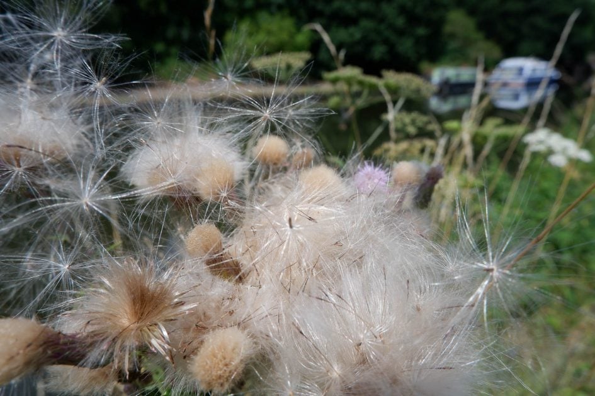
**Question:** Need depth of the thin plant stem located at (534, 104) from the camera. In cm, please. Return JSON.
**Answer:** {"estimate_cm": 98.2}

